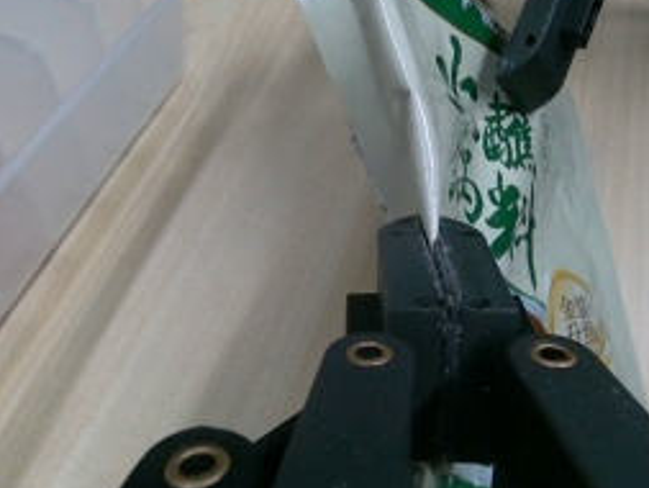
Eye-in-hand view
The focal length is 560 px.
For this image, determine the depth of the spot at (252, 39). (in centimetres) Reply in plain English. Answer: Depth: 26.4 centimetres.
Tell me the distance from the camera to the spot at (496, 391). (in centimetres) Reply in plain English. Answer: Approximately 7.5 centimetres.
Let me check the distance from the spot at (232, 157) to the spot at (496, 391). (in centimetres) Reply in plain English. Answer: The distance is about 16.9 centimetres.
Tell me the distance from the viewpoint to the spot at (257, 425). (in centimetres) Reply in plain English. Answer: It's about 16.9 centimetres away.
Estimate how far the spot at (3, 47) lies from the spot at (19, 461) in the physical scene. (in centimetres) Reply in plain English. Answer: It comes to 13.4 centimetres.
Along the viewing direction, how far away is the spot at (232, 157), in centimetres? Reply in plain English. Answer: Around 22.4 centimetres.
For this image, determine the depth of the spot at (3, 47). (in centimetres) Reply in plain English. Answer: I'd estimate 19.9 centimetres.
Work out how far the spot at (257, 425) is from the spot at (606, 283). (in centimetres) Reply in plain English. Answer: About 13.0 centimetres apart.
